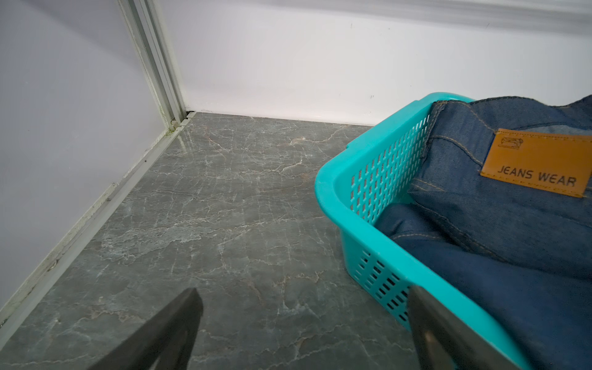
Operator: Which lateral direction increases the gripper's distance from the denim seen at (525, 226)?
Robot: left
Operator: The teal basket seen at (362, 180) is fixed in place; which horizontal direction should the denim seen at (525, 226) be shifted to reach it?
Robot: left
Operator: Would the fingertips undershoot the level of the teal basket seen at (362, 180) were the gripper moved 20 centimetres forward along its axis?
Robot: nope
